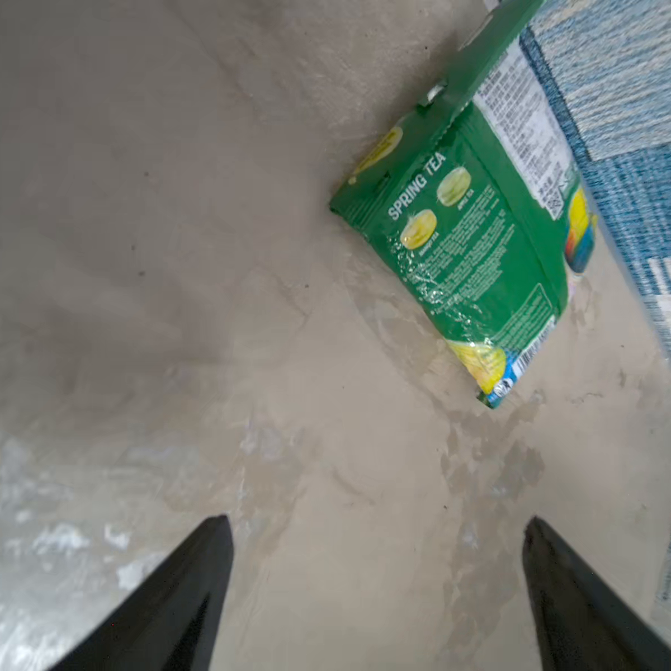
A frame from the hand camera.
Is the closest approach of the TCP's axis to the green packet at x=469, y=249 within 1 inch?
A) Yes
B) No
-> B
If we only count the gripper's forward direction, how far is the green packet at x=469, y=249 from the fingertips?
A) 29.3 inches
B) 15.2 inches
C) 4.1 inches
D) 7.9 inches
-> C
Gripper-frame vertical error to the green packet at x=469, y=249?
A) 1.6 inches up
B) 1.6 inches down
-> A
